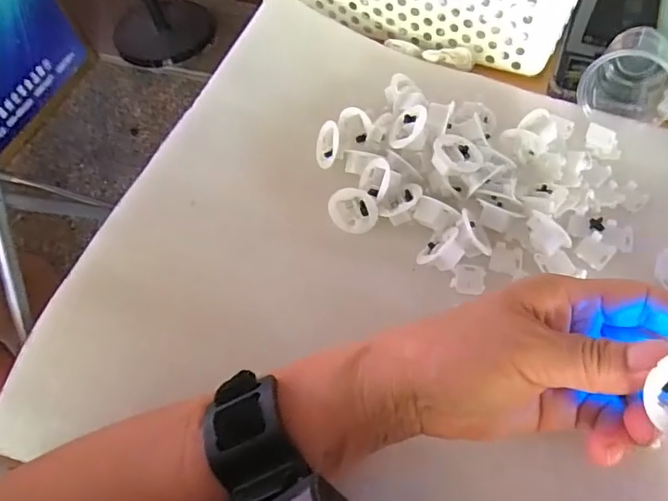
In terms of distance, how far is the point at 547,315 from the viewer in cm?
21.1

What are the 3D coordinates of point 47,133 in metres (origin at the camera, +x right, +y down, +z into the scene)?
(-0.829, -0.339, 1.542)

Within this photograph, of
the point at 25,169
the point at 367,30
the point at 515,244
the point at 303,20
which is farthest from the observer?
the point at 25,169

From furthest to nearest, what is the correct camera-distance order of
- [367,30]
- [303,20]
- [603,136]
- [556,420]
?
[367,30] → [303,20] → [603,136] → [556,420]

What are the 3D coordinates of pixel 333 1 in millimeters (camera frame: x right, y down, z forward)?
(0, -218, 444)

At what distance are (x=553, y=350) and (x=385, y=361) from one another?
0.071m

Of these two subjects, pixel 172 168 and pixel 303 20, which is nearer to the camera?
pixel 172 168

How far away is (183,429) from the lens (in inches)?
9.21

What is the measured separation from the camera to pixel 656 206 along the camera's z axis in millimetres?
332

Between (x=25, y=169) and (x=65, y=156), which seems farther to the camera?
(x=25, y=169)

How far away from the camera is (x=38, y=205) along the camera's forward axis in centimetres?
133.9

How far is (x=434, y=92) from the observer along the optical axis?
38.4 centimetres

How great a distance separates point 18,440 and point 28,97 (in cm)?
142.4

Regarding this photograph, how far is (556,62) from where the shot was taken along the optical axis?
0.416m

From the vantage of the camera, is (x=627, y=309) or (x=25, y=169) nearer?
(x=627, y=309)

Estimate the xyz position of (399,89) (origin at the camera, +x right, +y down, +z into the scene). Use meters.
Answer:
(0.050, -0.123, 0.382)

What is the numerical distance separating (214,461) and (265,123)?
0.799 feet

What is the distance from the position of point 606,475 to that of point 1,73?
61.31 inches

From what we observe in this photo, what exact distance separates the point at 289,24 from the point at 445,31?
12.9cm

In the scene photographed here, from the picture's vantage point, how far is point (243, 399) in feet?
0.751

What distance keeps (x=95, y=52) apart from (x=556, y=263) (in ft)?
6.009

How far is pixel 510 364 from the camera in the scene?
198 mm

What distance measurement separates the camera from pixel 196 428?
233 millimetres
